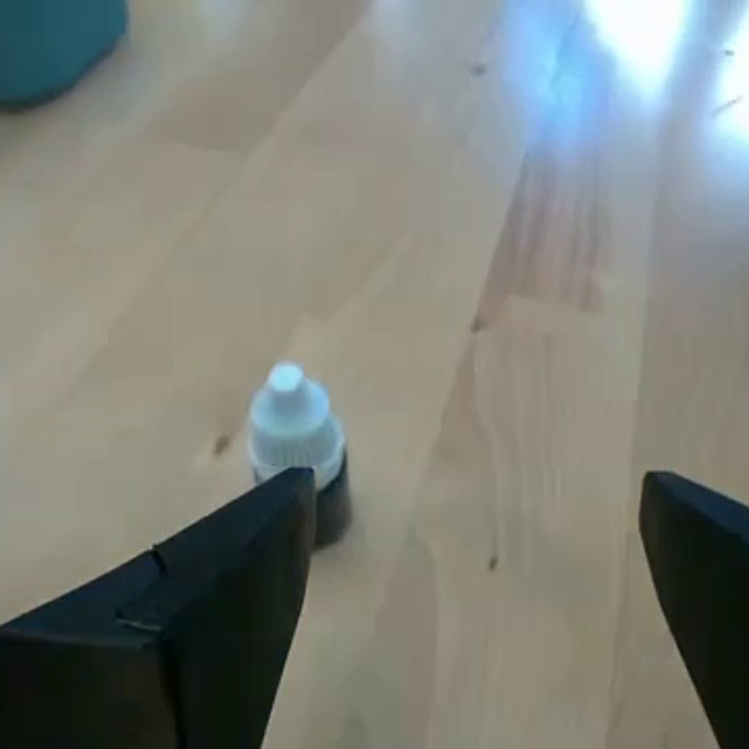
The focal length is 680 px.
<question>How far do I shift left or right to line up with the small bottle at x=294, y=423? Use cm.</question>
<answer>3.1 to the left</answer>
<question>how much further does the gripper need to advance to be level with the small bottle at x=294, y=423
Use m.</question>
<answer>0.012</answer>
